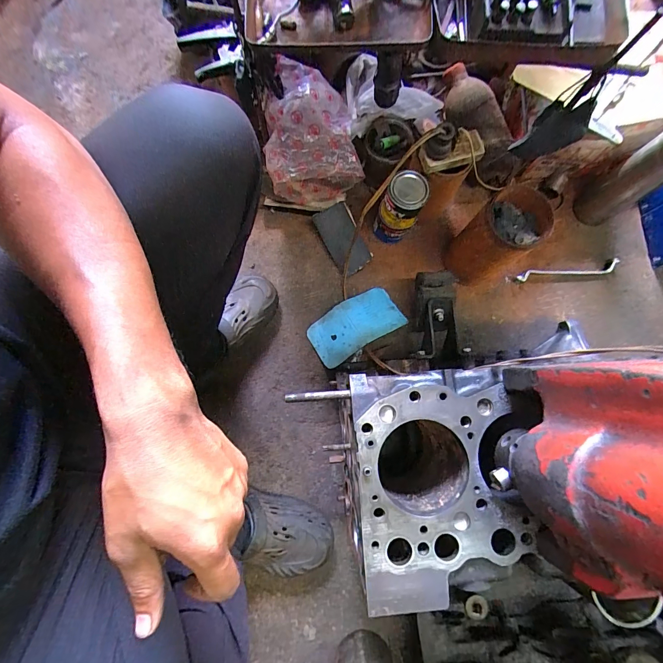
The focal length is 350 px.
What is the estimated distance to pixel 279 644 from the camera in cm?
60.0

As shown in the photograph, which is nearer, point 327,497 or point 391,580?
point 391,580

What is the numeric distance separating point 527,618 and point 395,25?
2.986 ft

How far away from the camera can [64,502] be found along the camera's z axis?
1.111 ft

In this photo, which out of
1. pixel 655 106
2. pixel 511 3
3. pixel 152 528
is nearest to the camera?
pixel 152 528

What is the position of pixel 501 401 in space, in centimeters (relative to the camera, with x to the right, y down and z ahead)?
(18.3, 7.5, 37.8)

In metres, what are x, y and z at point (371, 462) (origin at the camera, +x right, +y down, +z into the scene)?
(0.041, 0.136, 0.363)

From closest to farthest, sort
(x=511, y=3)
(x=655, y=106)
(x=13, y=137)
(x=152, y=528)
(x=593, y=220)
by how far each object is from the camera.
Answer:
(x=152, y=528) < (x=13, y=137) < (x=511, y=3) < (x=655, y=106) < (x=593, y=220)

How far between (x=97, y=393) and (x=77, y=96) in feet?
3.019

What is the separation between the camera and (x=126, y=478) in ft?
0.678

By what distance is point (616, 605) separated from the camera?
502 millimetres

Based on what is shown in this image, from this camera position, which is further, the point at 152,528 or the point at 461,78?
the point at 461,78

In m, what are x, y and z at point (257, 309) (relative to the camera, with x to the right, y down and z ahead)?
(-0.137, -0.041, 0.646)

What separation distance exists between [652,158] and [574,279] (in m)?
0.229

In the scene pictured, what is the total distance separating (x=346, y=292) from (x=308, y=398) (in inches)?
14.07

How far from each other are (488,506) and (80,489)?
0.409 meters

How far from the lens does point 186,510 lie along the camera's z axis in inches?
8.27

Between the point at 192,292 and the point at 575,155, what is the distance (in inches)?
29.42

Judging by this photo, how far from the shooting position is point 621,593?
26.4 cm

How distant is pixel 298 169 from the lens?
597mm

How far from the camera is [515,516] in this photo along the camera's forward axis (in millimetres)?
359

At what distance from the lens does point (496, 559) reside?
1.159ft

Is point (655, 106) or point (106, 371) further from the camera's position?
point (655, 106)
